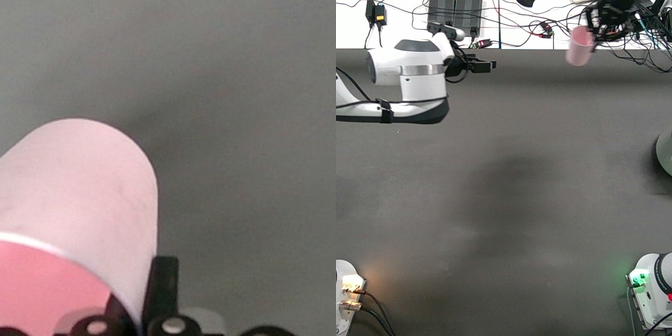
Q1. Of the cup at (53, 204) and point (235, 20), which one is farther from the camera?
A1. point (235, 20)

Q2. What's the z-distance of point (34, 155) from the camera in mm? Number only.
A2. 185

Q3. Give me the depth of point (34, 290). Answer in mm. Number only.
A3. 219

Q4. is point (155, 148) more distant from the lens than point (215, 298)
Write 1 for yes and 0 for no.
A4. 0

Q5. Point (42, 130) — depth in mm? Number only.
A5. 209

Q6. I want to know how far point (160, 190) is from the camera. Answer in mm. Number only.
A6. 672

